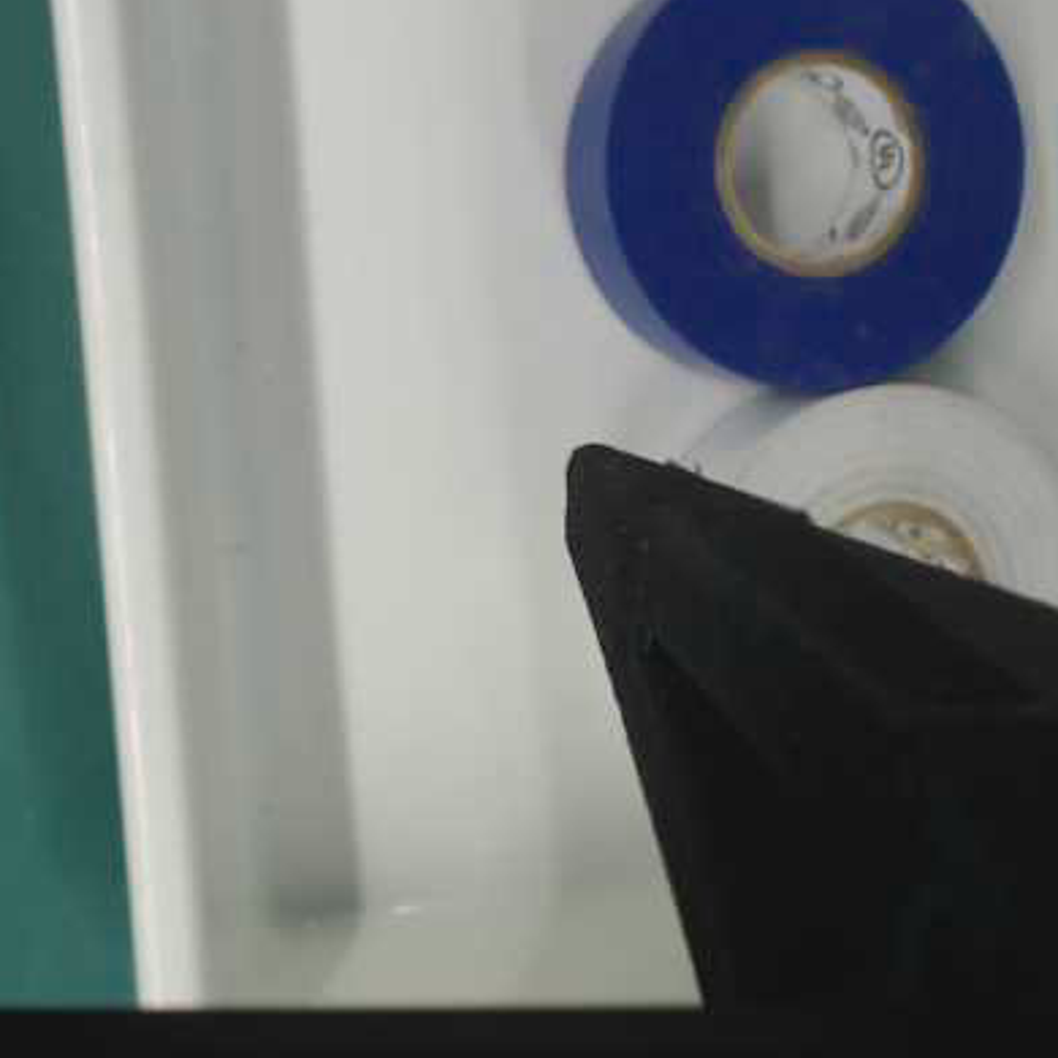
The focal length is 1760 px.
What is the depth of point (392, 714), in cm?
29.9
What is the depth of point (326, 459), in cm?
29.3
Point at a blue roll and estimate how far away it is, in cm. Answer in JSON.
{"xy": [831, 313], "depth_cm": 29.1}
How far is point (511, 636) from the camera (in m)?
0.303
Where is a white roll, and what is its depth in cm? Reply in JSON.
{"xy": [904, 467], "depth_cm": 29.5}
